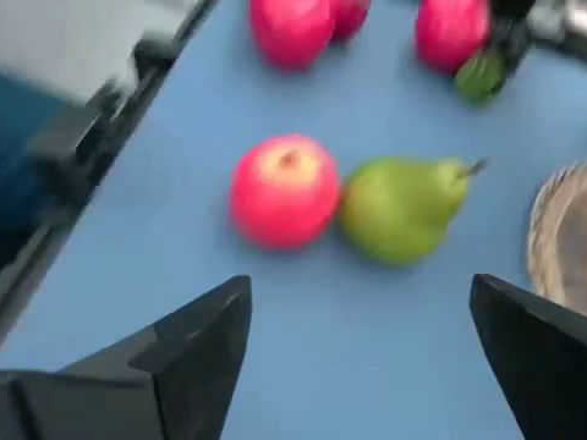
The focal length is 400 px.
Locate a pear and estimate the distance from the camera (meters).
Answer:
[404,209], 0.240 meters

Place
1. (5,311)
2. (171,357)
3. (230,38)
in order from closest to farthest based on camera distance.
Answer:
(171,357)
(5,311)
(230,38)

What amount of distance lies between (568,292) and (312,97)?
28.3 centimetres

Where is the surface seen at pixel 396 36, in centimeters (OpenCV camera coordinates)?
(12.5, -22.3, 47.4)

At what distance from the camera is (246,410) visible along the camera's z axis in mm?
220

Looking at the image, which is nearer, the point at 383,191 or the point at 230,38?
the point at 383,191

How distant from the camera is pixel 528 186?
0.377m

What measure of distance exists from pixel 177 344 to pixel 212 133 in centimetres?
28.1

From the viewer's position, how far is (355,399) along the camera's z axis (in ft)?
0.771

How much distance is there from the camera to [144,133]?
1.037ft

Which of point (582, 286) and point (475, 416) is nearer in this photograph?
point (475, 416)

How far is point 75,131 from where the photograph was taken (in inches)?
9.91

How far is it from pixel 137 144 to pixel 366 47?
0.281 metres

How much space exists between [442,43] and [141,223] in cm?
33.8

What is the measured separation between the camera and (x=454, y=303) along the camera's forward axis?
0.936 ft

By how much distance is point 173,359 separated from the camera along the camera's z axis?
2.52 inches

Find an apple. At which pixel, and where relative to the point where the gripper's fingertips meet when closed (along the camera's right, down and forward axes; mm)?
(285, 190), offset (-23, -37, 133)

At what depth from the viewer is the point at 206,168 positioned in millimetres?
309

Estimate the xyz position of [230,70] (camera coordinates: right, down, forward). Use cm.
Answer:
(-5.8, -14.0, 37.9)
